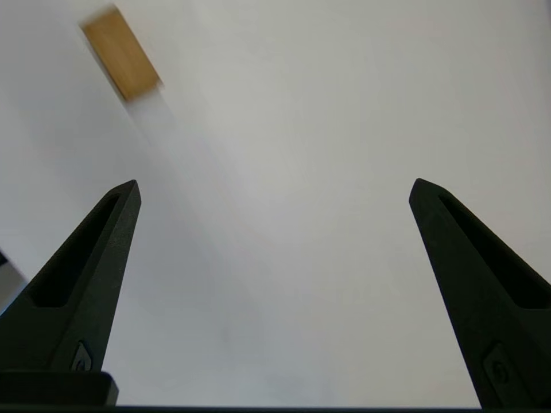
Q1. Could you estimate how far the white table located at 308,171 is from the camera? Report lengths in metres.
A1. 0.433

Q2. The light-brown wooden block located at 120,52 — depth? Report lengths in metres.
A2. 0.302

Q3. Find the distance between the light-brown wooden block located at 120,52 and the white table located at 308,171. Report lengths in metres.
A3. 0.231

